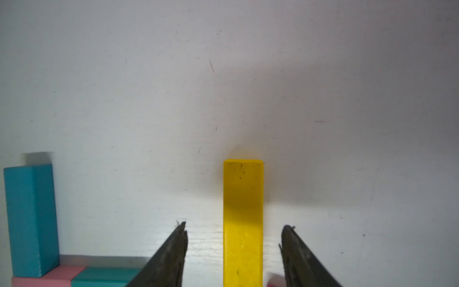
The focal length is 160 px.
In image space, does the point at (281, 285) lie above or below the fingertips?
below
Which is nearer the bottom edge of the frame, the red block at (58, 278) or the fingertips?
the red block at (58, 278)
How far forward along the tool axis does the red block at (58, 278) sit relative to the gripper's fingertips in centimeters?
0.9 cm
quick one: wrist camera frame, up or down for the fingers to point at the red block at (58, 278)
down
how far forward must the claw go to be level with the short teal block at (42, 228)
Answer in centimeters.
2.9 cm
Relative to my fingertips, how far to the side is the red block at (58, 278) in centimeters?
left 14.7 cm
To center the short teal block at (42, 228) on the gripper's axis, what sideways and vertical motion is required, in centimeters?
left 16.4 cm, down 3.4 cm
